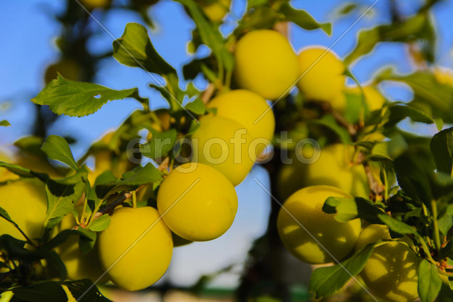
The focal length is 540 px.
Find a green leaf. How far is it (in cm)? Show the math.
Position in the image: (78, 96)
Endpoints: (31, 100), (134, 94)
Size in the image = sqrt((134 - 31)^2 + (100 - 94)^2) = 103 px
Physical size ≈ 4.4 cm
Depth = focal length * physical size / size in the image = 540 * 4.4 / 103 = 23.1 cm
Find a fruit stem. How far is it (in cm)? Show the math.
Position in the image: (436, 225)
Endpoints: (433, 199), (438, 252)
Size in the image = sqrt((438 - 433)^2 + (252 - 199)^2) = 53 px
Physical size ≈ 2.0 cm
Depth = focal length * physical size / size in the image = 540 * 2.0 / 53 = 20.4 cm
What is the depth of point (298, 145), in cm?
30.8
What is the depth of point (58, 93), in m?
0.226
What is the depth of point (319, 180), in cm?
28.6
